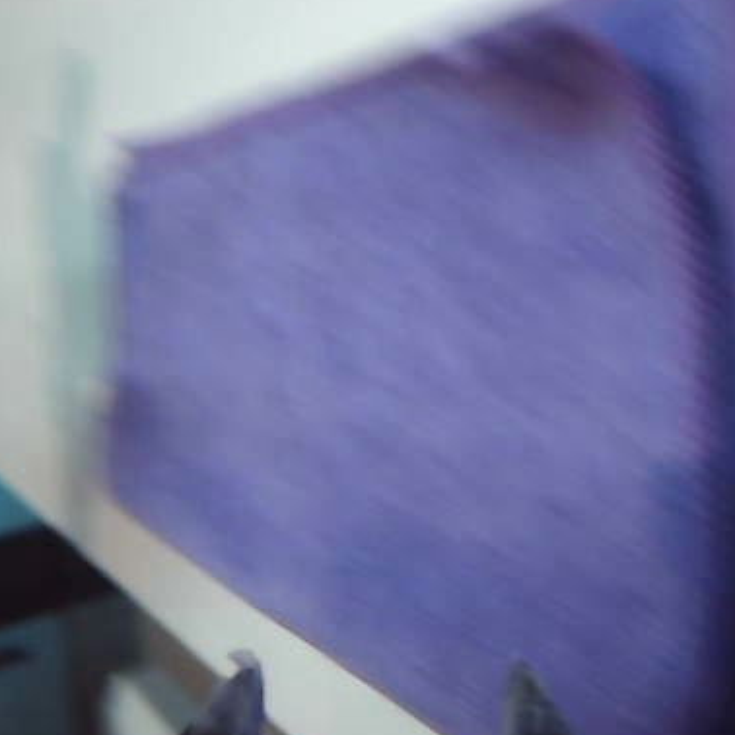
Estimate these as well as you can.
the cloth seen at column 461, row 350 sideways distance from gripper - 0.5 centimetres to the right
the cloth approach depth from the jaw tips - 9.2 centimetres
